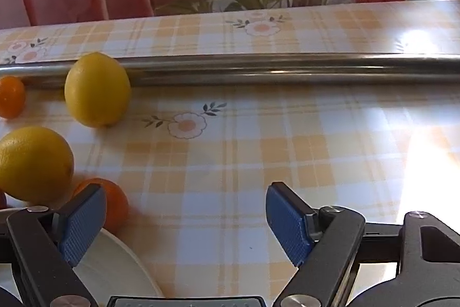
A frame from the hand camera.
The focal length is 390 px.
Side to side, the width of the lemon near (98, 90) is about 5.3 cm.
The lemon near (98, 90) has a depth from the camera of 29.5 cm.
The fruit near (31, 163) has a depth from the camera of 24.1 cm.
